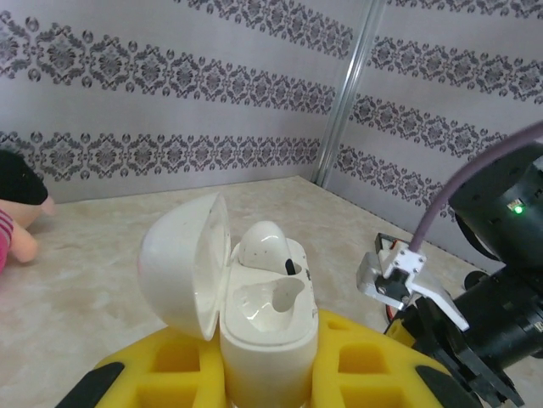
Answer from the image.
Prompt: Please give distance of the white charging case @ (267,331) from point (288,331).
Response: ~0.4 cm

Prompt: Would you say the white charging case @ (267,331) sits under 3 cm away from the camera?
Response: no

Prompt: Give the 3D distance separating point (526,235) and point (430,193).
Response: ~58.6 cm

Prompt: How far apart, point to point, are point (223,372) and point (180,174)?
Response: ~58.2 cm

